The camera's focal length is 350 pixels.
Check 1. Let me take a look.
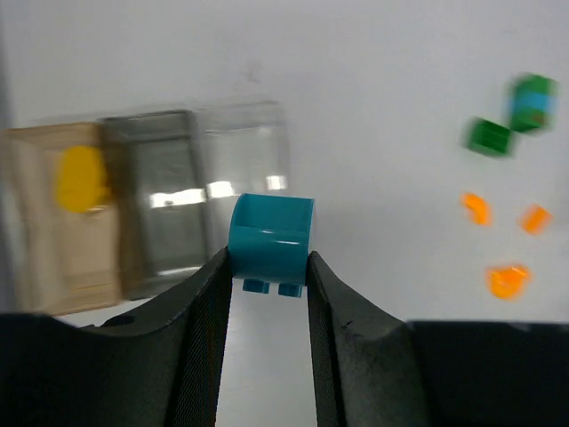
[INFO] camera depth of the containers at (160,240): 14.4 in
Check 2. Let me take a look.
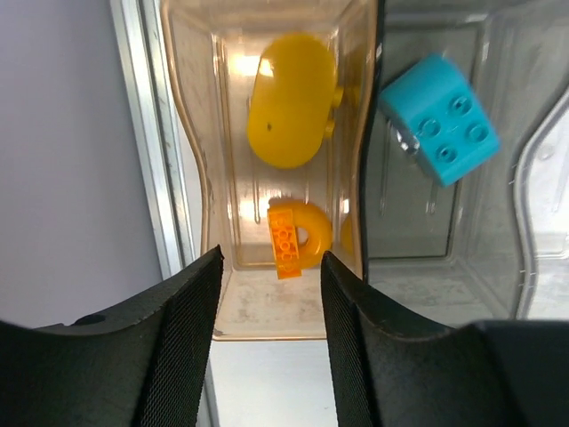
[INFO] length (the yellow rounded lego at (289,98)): 2.5 in
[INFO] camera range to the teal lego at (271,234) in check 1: 5.4 in
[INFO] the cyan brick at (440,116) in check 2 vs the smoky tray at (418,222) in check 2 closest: The cyan brick
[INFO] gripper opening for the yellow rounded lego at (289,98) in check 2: 1.5 in
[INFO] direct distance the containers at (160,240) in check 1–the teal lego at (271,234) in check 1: 10.3 in
